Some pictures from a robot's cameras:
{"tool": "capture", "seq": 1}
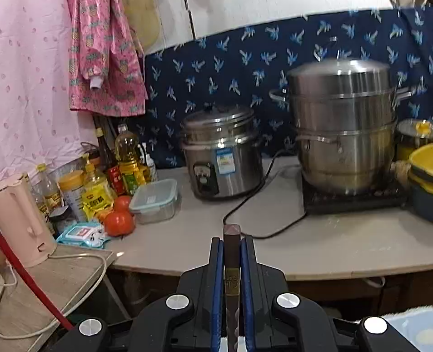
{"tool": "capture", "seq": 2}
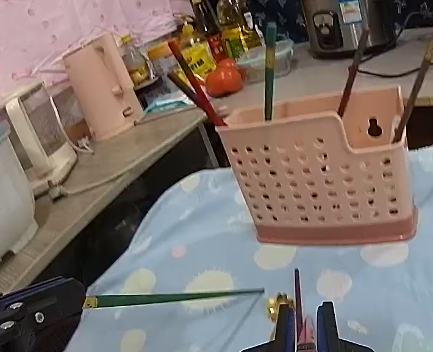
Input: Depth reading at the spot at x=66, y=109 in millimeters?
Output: About 959 mm
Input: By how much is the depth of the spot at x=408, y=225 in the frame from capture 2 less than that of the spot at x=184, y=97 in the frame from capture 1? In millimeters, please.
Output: 735 mm
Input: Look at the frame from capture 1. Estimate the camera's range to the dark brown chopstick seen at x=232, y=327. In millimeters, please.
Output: About 114 mm
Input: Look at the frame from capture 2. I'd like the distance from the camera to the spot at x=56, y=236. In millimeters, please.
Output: About 539 mm
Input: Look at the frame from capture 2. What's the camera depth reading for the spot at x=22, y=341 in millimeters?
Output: About 118 mm
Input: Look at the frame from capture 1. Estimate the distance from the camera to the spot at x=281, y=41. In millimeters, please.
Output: About 869 mm
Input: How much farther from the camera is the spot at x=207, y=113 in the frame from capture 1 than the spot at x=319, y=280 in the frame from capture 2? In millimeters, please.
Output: 512 mm
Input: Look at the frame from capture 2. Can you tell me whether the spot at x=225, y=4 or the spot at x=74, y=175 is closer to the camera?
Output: The spot at x=74, y=175
